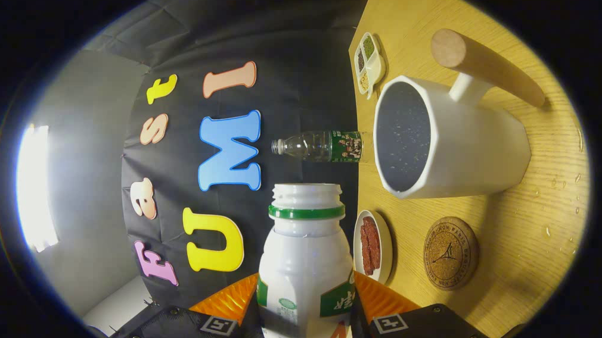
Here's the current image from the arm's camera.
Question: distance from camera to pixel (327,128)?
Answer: 28.9 inches

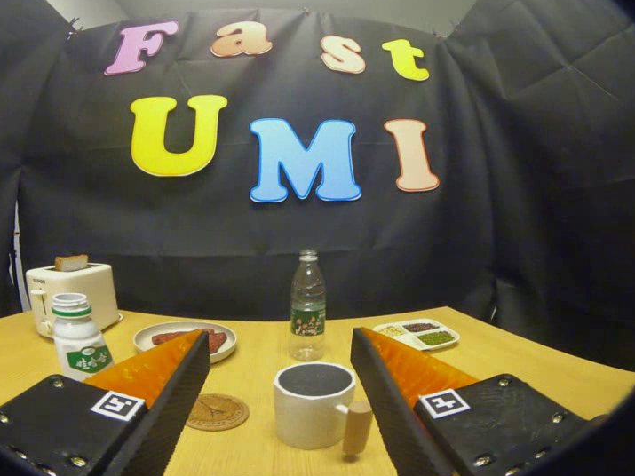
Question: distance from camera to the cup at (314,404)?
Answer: 8.0 inches

